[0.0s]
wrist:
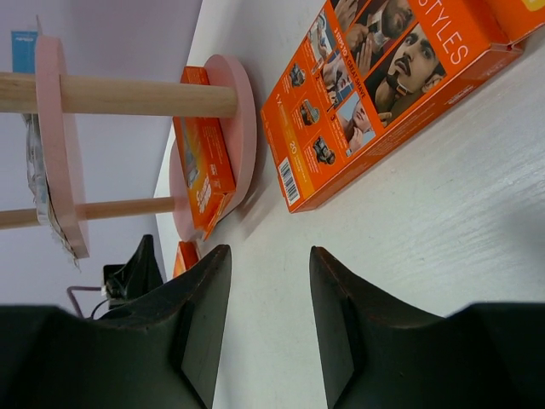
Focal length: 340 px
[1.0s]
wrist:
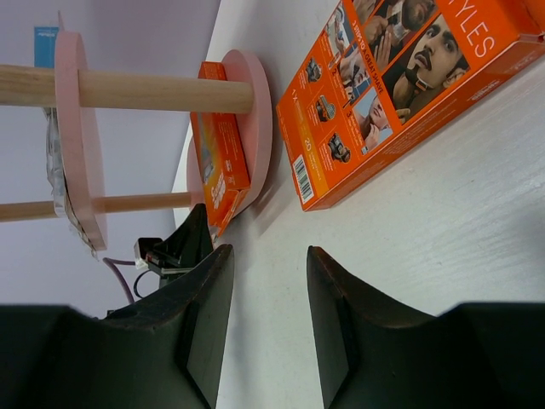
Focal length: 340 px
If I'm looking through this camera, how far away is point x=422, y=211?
18.6cm

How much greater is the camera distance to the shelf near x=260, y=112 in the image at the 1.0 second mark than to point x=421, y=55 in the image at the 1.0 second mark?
17.0cm

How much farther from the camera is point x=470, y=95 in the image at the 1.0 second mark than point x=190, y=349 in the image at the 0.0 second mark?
6.7cm

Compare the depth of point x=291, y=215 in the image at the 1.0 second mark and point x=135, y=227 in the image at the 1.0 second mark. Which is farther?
Point x=135, y=227 in the image at the 1.0 second mark

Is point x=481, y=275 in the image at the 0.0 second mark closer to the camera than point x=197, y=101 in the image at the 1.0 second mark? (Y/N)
Y

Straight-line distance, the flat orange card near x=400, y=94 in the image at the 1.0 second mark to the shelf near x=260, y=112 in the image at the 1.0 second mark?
17.7cm

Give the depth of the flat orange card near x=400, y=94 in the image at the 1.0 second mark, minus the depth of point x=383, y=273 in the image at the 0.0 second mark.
-5.1cm

